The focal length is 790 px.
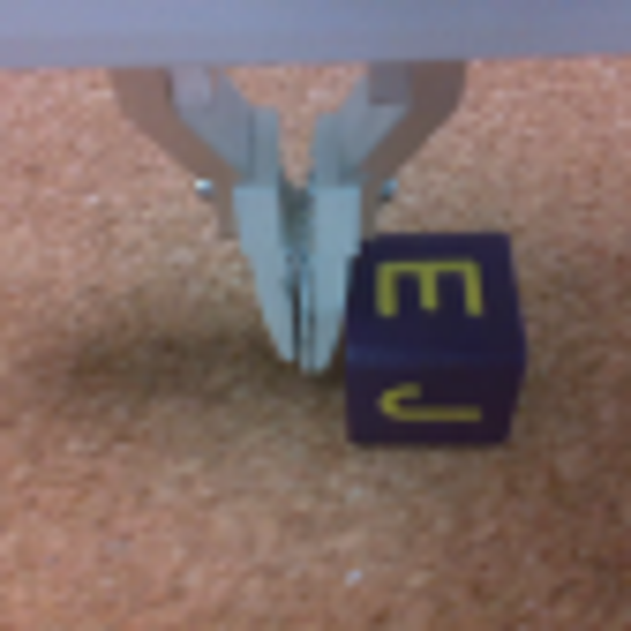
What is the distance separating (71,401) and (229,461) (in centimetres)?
4.3

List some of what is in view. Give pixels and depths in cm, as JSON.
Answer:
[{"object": "purple block", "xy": [431, 349], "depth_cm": 15.7}]

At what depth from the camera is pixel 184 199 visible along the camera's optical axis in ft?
0.756

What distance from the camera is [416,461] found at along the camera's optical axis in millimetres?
176

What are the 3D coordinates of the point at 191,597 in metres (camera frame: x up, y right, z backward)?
(-0.057, -0.027, -0.162)

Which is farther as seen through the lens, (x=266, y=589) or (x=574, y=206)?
(x=574, y=206)

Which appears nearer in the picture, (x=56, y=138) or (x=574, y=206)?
(x=574, y=206)

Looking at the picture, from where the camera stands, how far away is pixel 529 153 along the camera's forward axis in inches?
9.23

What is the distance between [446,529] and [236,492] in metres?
0.046

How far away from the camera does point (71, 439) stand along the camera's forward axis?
18.4 centimetres

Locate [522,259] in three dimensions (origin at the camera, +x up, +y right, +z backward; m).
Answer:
(0.015, 0.053, -0.210)

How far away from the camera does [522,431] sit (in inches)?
7.06

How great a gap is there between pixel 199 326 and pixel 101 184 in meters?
0.064

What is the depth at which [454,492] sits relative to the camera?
172 mm

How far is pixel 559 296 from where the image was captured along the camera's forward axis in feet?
0.662

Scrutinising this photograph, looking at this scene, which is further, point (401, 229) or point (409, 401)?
point (401, 229)

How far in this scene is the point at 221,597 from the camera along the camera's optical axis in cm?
16.1

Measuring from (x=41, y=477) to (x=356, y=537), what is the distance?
0.072 m
